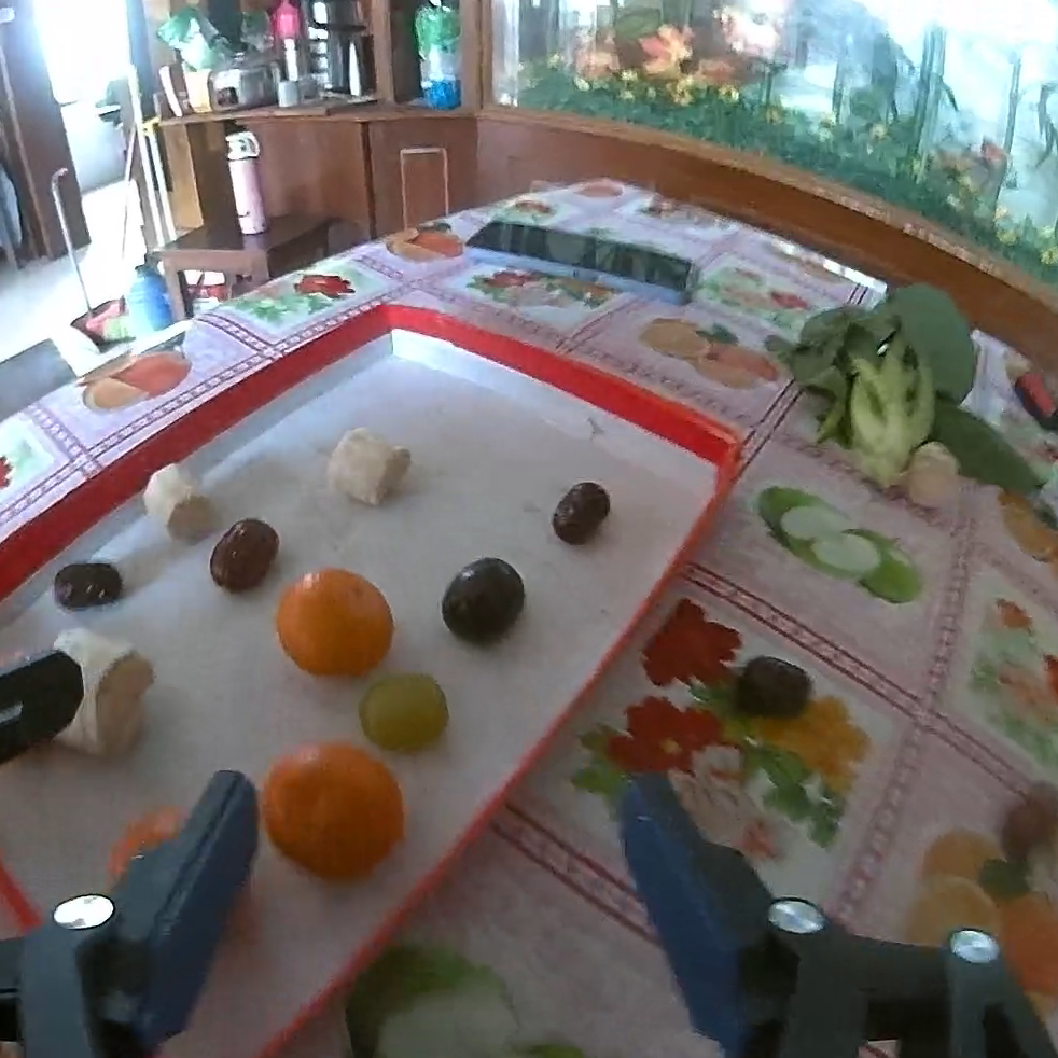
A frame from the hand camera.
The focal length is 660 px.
Prompt: Viewed from the camera, which direction does the green grape at (403, 711) move if it trades places with the dark fruit at (773, 686): right or left?
Response: Right.

Prompt: From the camera's viewpoint, would 'go left of the phone' be a good hint for finding the pale chunk?
Response: No.

Prompt: If the column index for the dark grape at (484, 598) were accidentally copied from the pale chunk, would it be too large or too small, with columns numbered left to right?
Response: Too large.

Prompt: If you extend the line from the dark grape at (484, 598) through the dark fruit at (773, 686) beyond the dark fruit at (773, 686), does it keep heading right or left horizontally?
Response: Right.

